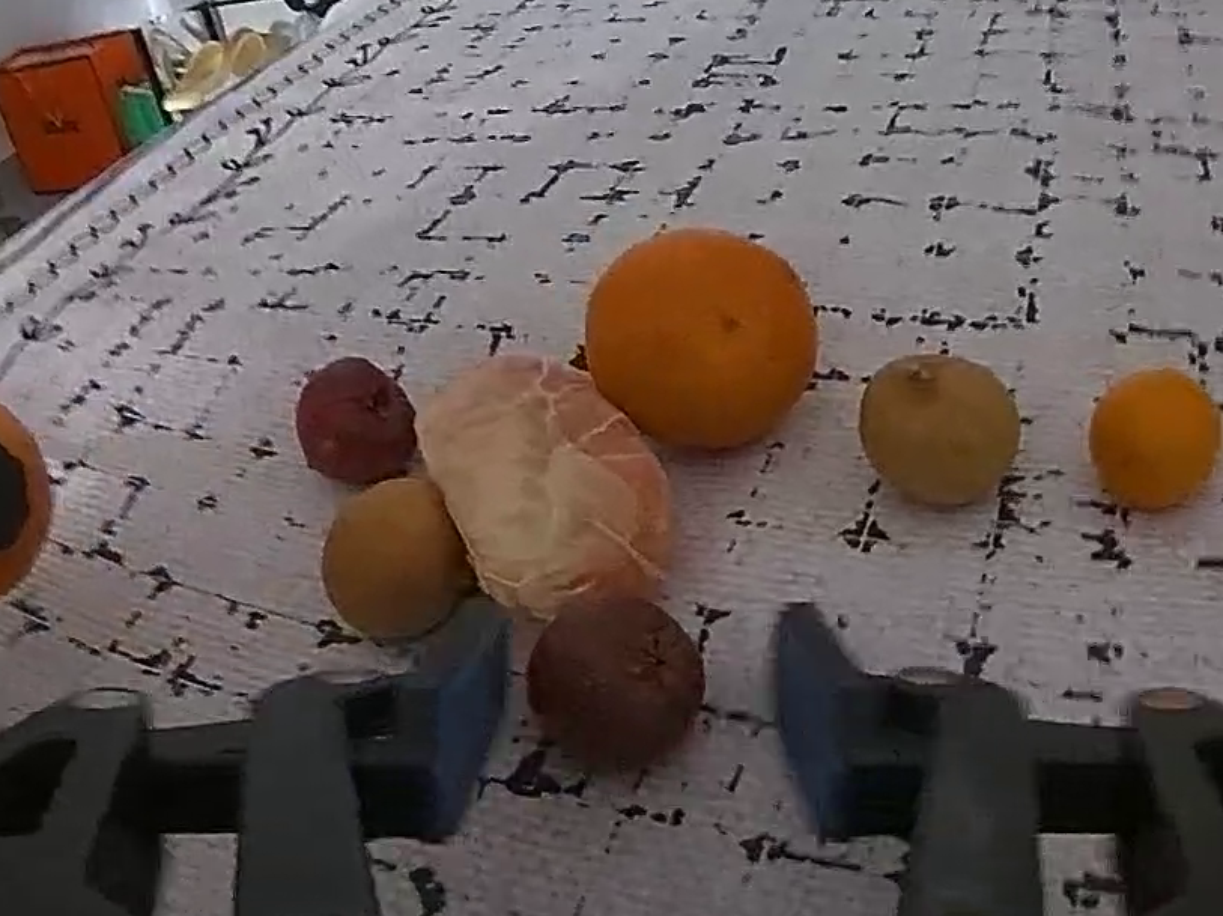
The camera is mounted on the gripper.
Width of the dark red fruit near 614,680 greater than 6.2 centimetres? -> No.
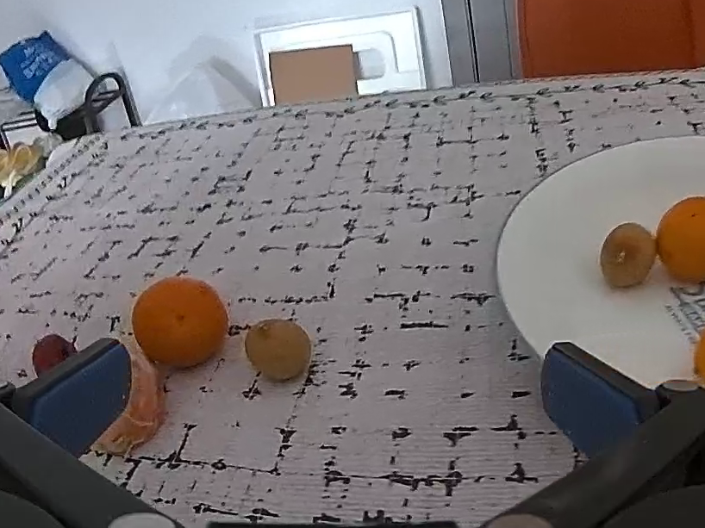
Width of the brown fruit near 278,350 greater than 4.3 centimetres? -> No.
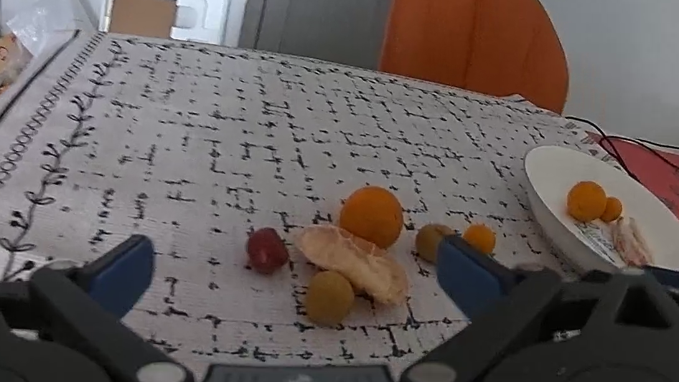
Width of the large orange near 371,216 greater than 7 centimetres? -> No.
